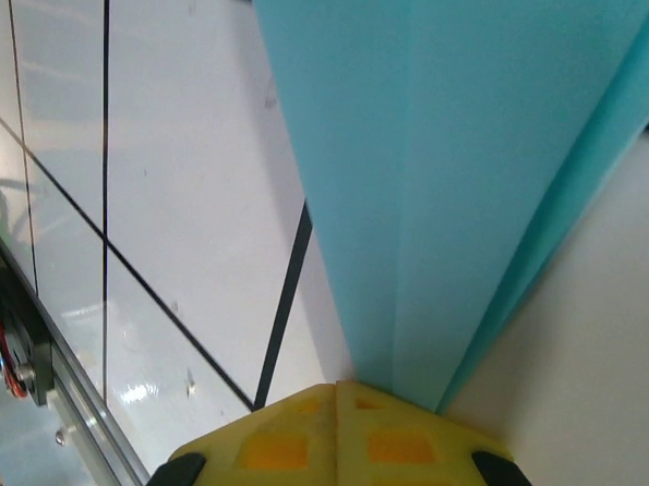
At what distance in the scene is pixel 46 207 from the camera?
0.716 feet

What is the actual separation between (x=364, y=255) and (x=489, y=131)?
3.2 cm

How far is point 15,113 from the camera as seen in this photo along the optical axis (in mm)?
222

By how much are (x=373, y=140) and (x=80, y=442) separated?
0.927ft

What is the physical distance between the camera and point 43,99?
189mm

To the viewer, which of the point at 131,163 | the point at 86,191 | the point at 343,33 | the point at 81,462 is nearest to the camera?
the point at 343,33

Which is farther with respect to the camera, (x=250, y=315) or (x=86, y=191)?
(x=86, y=191)

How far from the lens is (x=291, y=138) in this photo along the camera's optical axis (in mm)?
90

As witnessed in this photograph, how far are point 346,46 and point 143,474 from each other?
0.207 metres

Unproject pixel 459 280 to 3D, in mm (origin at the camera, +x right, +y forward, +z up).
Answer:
(22, 70, -6)

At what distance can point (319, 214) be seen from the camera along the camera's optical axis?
0.290 ft

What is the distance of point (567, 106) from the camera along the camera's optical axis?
0.055 meters

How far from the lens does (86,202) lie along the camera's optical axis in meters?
0.178

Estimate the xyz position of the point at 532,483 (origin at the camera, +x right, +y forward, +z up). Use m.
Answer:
(0.033, 0.068, -0.038)

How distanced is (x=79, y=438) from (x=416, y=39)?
29.8 cm

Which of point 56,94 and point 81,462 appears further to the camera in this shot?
point 81,462

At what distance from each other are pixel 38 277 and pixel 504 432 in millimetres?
278

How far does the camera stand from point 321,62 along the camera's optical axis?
0.081 m

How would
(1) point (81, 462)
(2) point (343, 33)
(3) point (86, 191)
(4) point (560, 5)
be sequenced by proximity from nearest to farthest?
(4) point (560, 5) < (2) point (343, 33) < (3) point (86, 191) < (1) point (81, 462)

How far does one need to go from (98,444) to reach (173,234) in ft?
0.593

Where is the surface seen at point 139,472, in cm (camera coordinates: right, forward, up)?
(-8.7, 20.0, -10.8)

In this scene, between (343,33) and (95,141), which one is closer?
(343,33)

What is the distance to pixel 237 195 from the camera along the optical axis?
0.106m
